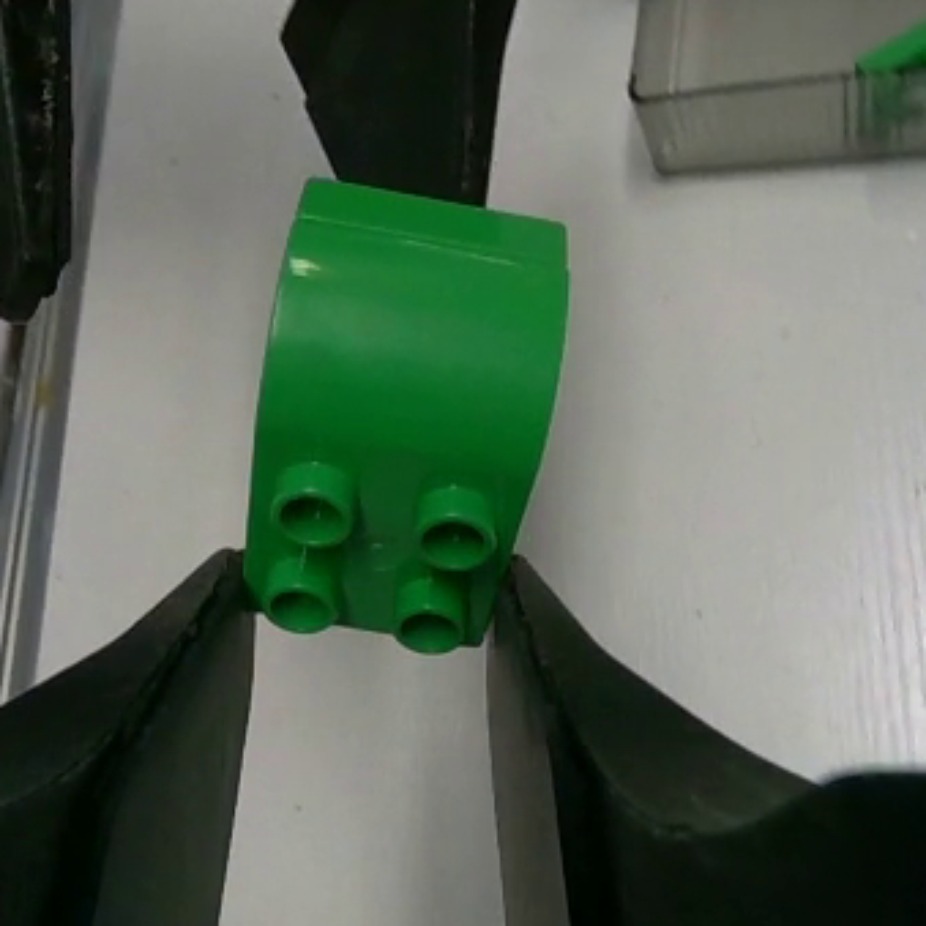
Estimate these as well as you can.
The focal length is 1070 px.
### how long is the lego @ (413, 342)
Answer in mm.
close to 54 mm

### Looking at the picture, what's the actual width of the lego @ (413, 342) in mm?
Around 31 mm across.

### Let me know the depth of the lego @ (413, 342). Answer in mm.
About 116 mm from the camera.

